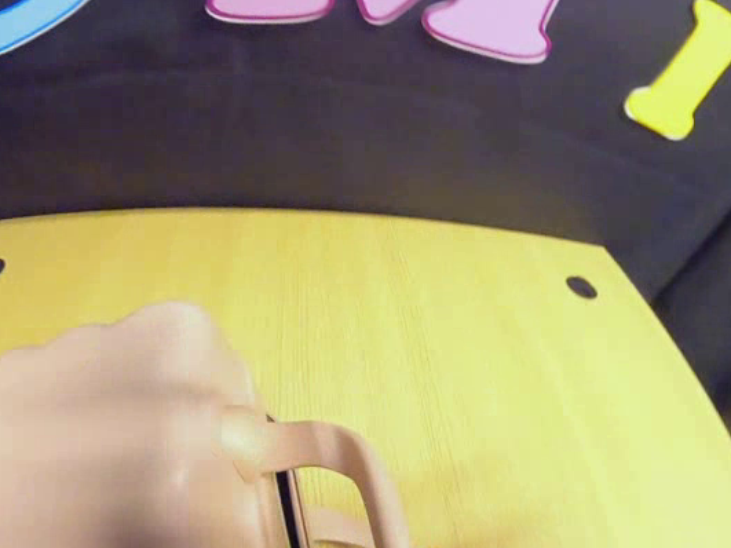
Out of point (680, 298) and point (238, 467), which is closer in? point (238, 467)
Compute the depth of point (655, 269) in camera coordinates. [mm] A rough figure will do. 594 mm
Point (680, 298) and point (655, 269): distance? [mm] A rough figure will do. 96 mm
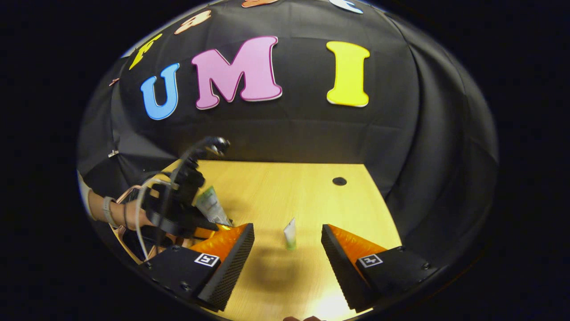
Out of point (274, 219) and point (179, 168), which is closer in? point (179, 168)
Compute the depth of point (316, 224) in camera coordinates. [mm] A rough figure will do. 354 mm
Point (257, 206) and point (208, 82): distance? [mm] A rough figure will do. 567 mm
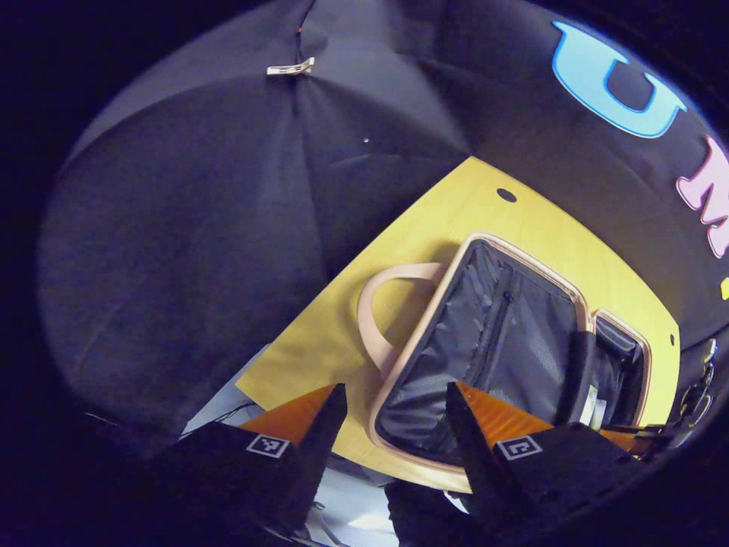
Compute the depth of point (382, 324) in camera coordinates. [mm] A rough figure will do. 279 mm
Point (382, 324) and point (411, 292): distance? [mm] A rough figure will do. 62 mm
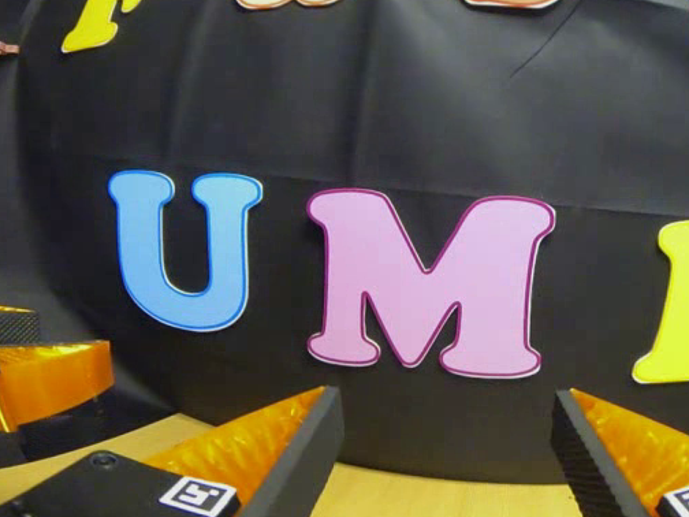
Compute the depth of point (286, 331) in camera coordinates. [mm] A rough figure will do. 731 mm
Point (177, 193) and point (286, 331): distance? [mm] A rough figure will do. 332 mm
